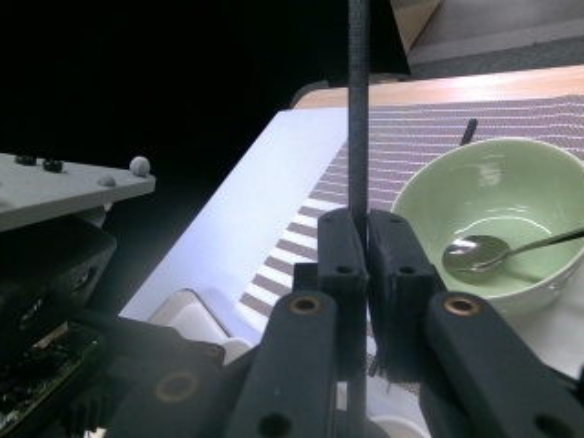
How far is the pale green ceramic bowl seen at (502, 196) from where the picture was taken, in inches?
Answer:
Roughly 10.6 in.
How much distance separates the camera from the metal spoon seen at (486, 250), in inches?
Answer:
9.9 in, roughly.
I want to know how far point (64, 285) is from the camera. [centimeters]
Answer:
I'd estimate 11.9 cm.
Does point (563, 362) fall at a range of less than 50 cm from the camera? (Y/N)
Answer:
Y
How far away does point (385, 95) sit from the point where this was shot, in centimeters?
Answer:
It's about 49.9 cm away.
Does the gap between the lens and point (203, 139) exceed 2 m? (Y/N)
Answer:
N
